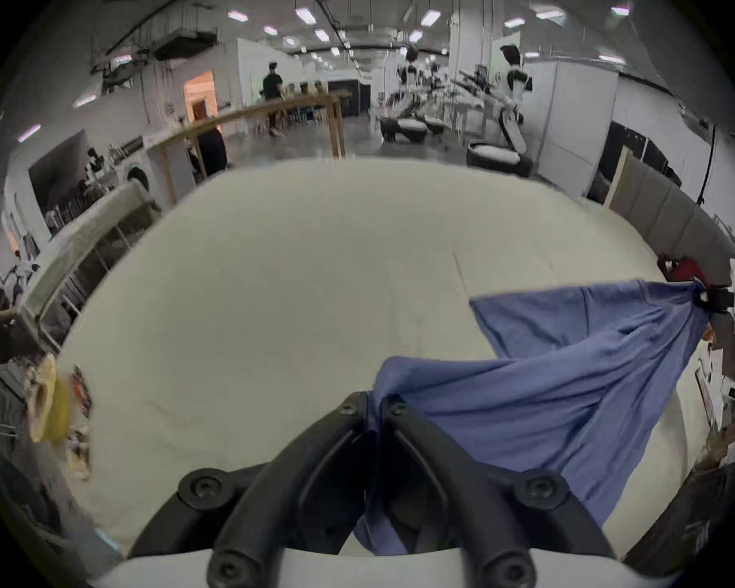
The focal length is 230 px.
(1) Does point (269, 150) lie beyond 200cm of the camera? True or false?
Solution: true
